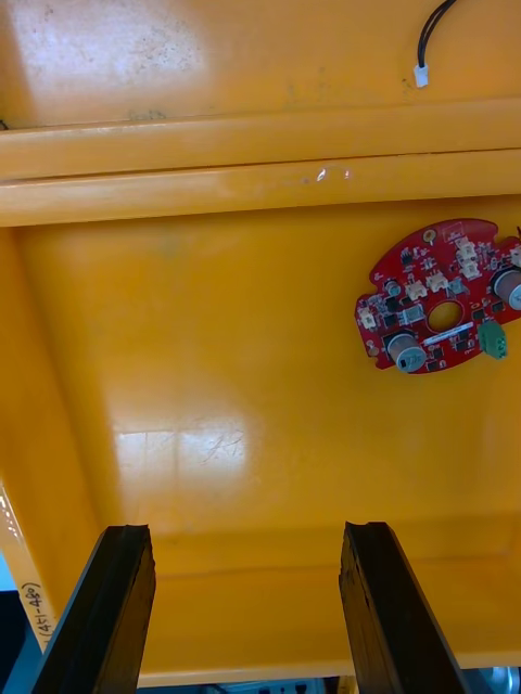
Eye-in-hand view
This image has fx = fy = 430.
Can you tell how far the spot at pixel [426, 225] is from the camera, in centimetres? 21.5 cm
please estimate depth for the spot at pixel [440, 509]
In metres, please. 0.299 m
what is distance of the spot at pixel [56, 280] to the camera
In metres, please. 0.227 m
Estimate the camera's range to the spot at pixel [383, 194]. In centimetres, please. 15.1 cm
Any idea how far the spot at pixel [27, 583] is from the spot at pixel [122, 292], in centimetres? 16.8 cm
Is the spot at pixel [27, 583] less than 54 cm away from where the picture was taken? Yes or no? yes
